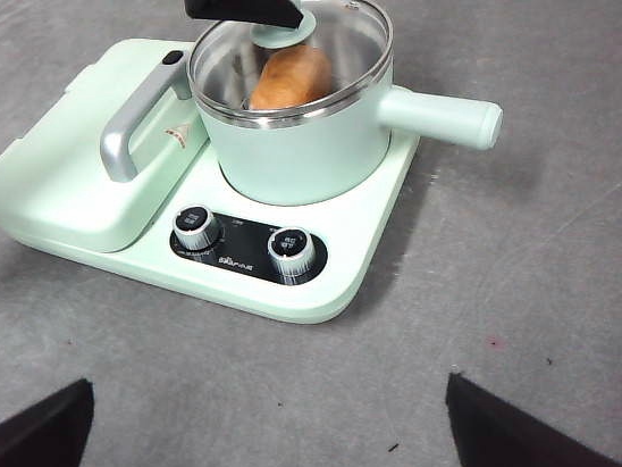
What vertical correction in the tool frame aligns the tool tip with the orange-brown potato at (290, 78)? Answer: up: 7 centimeters
Operator check: the orange-brown potato at (290, 78) left or right of TCP? Answer: right
How far ahead of the fingertips is the orange-brown potato at (290, 78), measured along the gripper's pointing direction? Answer: approx. 30 centimeters
